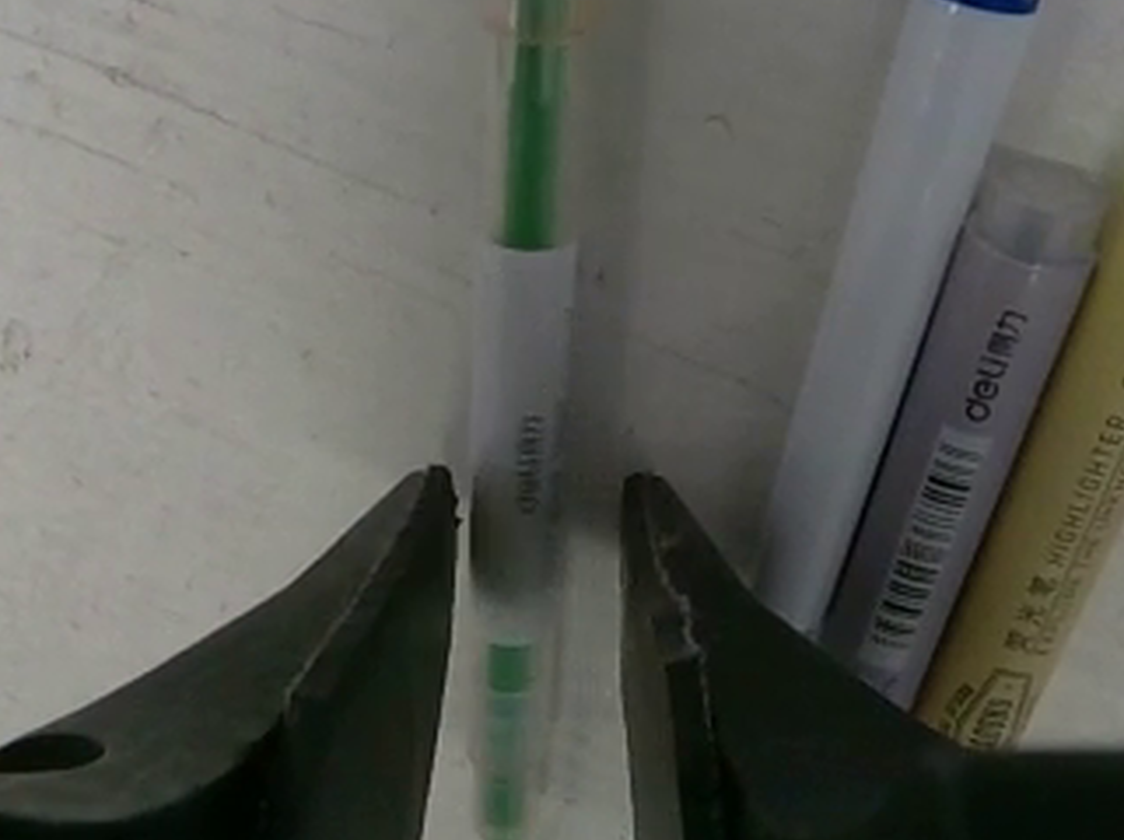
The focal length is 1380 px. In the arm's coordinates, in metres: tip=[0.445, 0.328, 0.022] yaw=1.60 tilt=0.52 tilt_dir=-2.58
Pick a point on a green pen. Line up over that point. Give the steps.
Green pen: pixel (526, 285)
Going straight down, the gripper lands at: (534, 509)
Offset right in the picture ≈ 0.001 m
Offset up in the picture ≈ 0.028 m
Picture right, in the arm's axes = (cos(yaw), sin(yaw)) = (cos(1.60), sin(1.60)) = (-0.029, 1.000)
Picture up, in the arm's axes = (-sin(yaw), cos(yaw)) = (-1.000, -0.029)
Move = offset right × picture right + offset up × picture up = 0.001 × (-0.029, 1.000) + 0.028 × (-1.000, -0.029) = (-0.028, 0.000) m
Goal = tip + move = (0.445, 0.328) + (-0.028, 0.000) = (0.417, 0.328) m
Distance to move = √((-0.028)² + 0.000²) = 0.028 m
Already lined up (within 0.02 m)? 0.028 ≥ 0.02, so no
